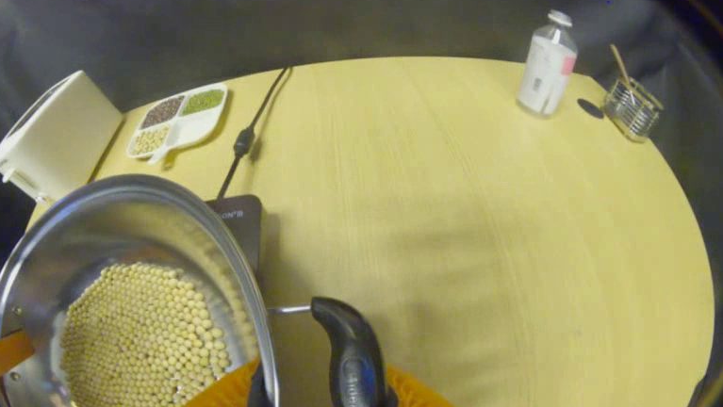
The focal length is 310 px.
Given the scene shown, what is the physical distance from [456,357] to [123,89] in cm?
64.1

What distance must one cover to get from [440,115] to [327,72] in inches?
7.71

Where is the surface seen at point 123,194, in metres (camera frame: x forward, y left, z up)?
(0.142, 0.142, 0.012)

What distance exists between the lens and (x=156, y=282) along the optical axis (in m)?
0.166

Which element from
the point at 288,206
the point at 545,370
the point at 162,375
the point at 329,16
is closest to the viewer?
the point at 162,375

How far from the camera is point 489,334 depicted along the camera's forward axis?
0.655 ft

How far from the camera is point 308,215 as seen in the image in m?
0.268

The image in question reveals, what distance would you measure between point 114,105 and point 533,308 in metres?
0.674

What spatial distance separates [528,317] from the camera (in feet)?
0.676

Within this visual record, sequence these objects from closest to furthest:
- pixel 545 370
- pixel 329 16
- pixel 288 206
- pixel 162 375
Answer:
pixel 162 375 < pixel 545 370 < pixel 288 206 < pixel 329 16

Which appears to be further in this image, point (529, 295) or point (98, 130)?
point (98, 130)

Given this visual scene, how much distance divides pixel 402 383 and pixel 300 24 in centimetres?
49.7

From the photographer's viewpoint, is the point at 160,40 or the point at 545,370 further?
the point at 160,40

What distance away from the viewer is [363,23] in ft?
1.287

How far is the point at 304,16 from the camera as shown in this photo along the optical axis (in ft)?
1.212

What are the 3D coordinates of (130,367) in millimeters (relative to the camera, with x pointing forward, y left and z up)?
(126, 150, -120)

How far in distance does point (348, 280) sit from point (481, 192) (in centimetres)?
16.1

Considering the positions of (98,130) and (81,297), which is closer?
(81,297)

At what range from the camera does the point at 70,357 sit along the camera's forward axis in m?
0.119

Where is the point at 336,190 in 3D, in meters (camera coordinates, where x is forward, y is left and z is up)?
(0.285, 0.024, 0.014)

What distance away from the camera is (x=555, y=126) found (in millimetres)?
349

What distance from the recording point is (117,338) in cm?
13.8

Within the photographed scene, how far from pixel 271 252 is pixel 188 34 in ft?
1.360
